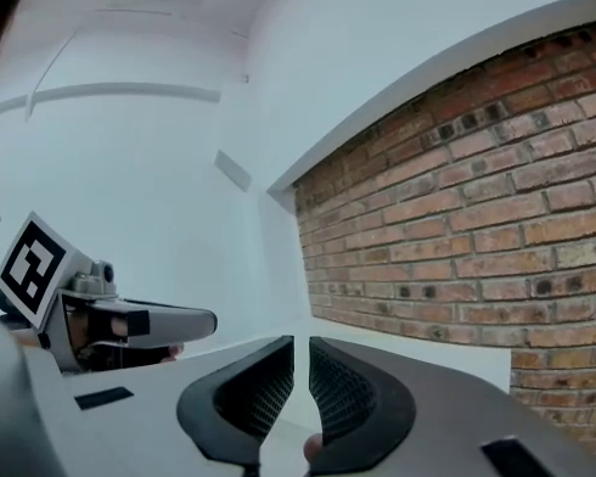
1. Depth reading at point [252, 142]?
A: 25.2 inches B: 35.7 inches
B
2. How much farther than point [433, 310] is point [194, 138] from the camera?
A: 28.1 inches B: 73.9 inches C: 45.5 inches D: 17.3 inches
D
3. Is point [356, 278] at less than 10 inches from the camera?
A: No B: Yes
A
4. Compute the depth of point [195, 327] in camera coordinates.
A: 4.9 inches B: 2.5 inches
A
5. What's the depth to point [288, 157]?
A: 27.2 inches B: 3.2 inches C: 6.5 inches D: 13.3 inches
A
